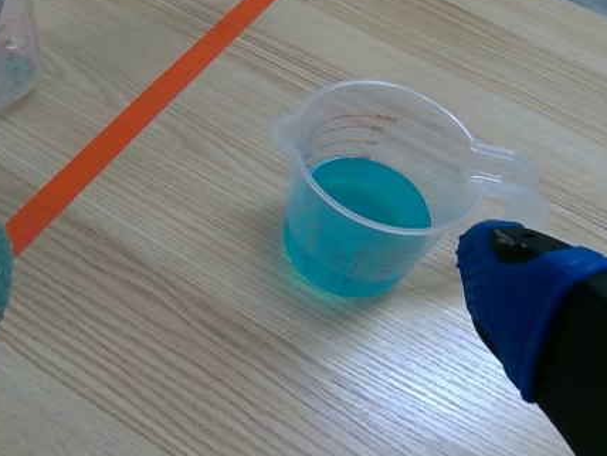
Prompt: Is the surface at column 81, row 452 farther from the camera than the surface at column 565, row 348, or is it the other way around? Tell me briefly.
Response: The surface at column 81, row 452.

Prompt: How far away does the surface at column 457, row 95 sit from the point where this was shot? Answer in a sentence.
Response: The camera is 41 cm from the surface at column 457, row 95.

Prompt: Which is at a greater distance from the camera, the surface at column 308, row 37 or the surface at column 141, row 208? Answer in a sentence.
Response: The surface at column 308, row 37, it's more distant.

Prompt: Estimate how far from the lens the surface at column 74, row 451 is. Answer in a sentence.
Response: Its depth is about 26 cm.

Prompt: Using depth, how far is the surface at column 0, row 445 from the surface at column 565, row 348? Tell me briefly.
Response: Straight line: 26 cm.

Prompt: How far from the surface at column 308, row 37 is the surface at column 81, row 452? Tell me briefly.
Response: Somewhere around 32 cm.

